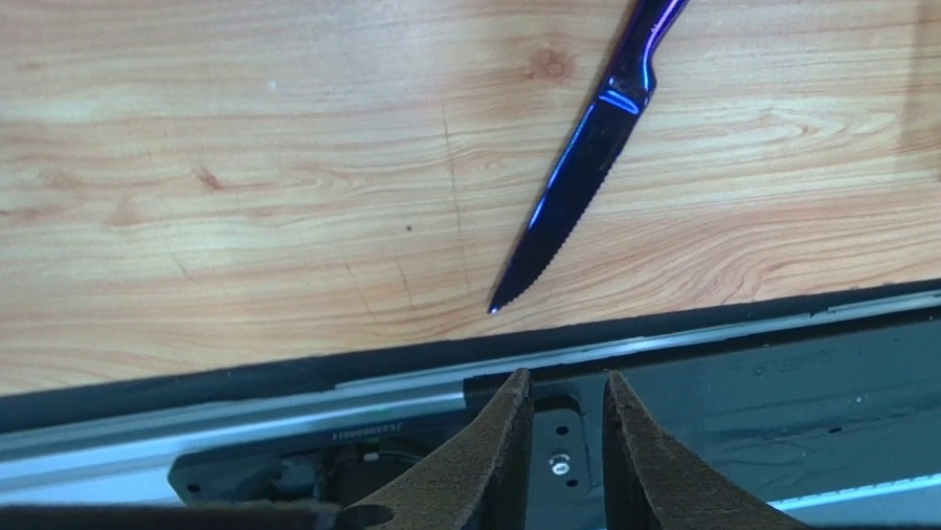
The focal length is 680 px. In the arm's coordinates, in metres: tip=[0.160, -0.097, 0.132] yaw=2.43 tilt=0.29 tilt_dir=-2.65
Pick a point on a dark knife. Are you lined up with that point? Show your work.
Dark knife: at (563, 201)
Spot straight below the gripper: (534, 153)
Error right in the image ~ 0.011 m
Error up in the image ~ -0.020 m
Image right, in the arm's axes = (cos(yaw), sin(yaw)) = (cos(2.43), sin(2.43)) = (-0.757, 0.653)
Image up, in the arm's axes = (-sin(yaw), cos(yaw)) = (-0.653, -0.757)
Move = error right * image right + error up * image up = 0.011 * (-0.757, 0.653) + (-0.020) * (-0.653, -0.757) = (0.005, 0.022) m
Goal = tip + move = (0.160, -0.097) + (0.005, 0.022) = (0.165, -0.075) m
Distance to move = sqrt(0.005**2 + 0.022**2) = 0.023 m
Lined up (within 0.02 m)? 0.023 >= 0.02, so no
